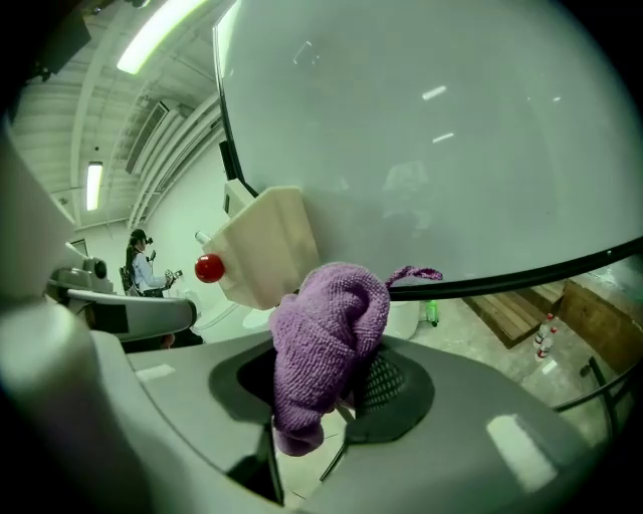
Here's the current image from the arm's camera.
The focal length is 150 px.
Pixel (199, 330) closer than pixel (445, 316)?
no
the depth at pixel (257, 317)?
4 feet, roughly.
What's the straight distance from pixel (445, 316) over to pixel (195, 245)?
Estimated: 11 feet.
Taking depth into account, what's the distance between pixel (199, 330) and pixel (211, 189)?
I get 6 feet.
What is the distance between the camera and pixel (191, 294)?
Around 6 feet.
Tell me the distance from the viewpoint to pixel (211, 189).
Pixel (211, 189) sits about 6 feet away.
